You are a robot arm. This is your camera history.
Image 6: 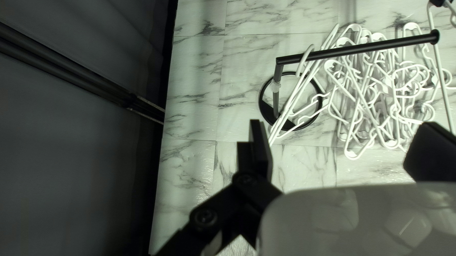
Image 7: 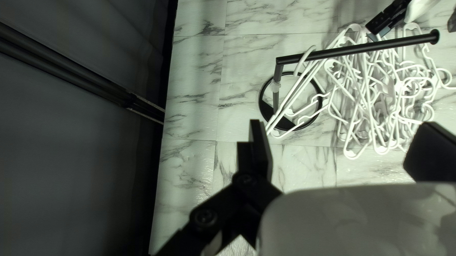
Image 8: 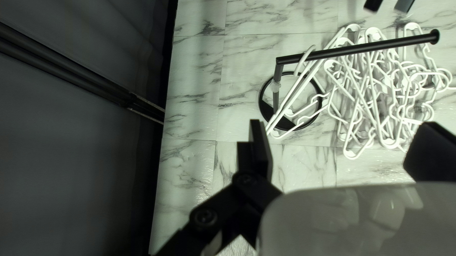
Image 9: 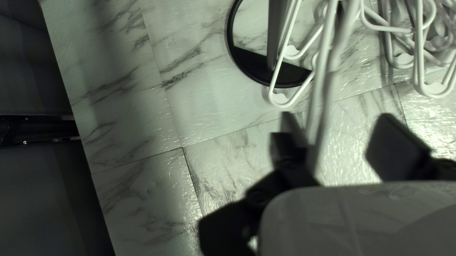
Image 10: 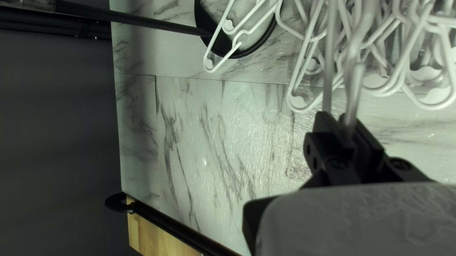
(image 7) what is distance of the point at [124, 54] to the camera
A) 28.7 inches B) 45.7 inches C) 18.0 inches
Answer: A
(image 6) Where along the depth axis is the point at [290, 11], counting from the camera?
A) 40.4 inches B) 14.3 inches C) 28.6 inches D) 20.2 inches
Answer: C
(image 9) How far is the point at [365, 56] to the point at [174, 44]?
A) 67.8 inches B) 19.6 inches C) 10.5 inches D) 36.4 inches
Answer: C
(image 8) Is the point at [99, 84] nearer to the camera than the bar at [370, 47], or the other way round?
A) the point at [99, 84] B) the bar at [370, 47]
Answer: B
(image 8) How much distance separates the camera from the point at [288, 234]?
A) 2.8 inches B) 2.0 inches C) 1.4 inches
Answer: A
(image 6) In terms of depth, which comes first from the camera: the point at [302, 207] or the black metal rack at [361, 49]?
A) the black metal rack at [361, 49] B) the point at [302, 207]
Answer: B
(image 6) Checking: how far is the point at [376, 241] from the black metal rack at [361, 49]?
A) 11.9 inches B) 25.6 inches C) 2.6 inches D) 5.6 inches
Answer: A
